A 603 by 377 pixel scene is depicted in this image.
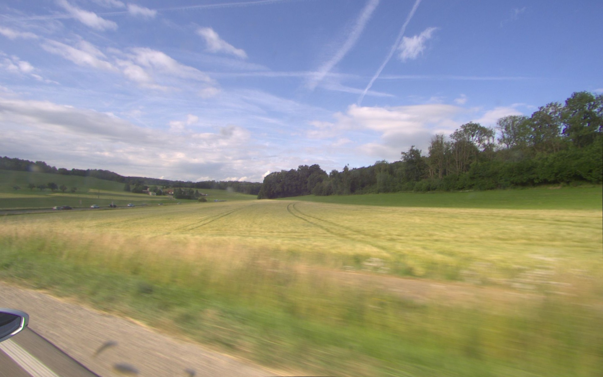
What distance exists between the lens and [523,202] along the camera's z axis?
183ft

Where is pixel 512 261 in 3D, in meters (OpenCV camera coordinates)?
(6.56, 2.01, 9.60)

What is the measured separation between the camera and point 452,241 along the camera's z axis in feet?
53.3

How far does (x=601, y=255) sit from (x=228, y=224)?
106 ft

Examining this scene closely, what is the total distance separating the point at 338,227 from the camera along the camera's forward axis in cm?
2613

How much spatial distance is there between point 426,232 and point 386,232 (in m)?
2.61

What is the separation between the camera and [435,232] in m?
20.1

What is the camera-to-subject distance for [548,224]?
20.9m

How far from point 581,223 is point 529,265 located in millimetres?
16680

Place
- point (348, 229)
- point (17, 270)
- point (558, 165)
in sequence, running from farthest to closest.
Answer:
point (558, 165)
point (348, 229)
point (17, 270)

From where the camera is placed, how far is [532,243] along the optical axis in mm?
14528

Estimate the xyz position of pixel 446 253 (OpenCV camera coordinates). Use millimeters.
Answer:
(5812, 2295, 12381)

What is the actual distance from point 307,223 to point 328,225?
421 centimetres

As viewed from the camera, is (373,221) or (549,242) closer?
(549,242)

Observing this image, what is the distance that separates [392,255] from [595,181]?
274 feet

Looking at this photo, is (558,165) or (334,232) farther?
(558,165)

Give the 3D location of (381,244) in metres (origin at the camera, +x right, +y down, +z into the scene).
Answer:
(3.82, 2.29, 14.75)

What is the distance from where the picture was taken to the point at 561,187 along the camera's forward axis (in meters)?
76.4

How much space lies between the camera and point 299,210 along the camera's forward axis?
65911mm

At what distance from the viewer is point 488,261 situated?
33.1ft

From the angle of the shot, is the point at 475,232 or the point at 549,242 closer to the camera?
the point at 549,242

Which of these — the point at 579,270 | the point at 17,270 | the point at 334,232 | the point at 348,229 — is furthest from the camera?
the point at 348,229

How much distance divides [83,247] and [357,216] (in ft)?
115
